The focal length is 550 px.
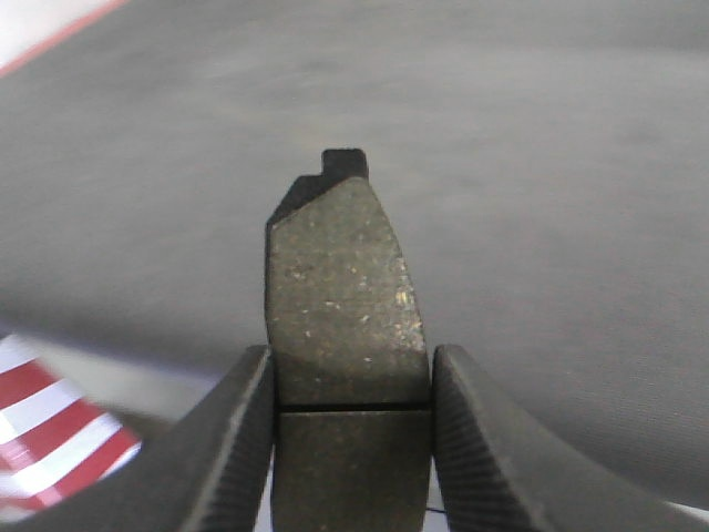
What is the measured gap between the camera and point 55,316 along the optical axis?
1.737ft

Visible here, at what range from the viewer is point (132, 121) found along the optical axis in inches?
29.29

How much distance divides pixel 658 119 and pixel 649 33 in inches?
9.60

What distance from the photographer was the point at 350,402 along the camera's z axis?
117 mm

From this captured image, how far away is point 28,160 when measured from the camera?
0.699m

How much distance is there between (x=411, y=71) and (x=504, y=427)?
2.441 ft

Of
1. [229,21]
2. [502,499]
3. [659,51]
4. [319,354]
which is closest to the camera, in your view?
[502,499]

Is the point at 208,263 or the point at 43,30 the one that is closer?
the point at 208,263

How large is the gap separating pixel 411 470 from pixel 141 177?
1.978 ft

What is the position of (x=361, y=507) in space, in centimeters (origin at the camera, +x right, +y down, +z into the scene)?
(0.2, 5.4, 11.5)

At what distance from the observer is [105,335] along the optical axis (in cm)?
50.8

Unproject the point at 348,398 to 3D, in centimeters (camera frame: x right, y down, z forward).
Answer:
(-0.1, 3.2, 11.7)

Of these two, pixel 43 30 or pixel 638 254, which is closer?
pixel 638 254

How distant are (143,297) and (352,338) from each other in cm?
43.7

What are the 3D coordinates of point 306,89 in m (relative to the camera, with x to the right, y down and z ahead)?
(-0.065, -0.224, 0.764)

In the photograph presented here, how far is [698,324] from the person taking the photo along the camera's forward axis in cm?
41.7

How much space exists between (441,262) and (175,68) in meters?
0.590

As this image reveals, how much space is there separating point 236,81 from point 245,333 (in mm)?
468

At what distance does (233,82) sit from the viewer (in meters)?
0.800

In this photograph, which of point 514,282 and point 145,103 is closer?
point 514,282

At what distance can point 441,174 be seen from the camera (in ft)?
1.930

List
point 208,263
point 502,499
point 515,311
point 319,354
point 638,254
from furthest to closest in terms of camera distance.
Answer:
point 208,263 → point 638,254 → point 515,311 → point 319,354 → point 502,499

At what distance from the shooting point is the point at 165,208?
597 millimetres
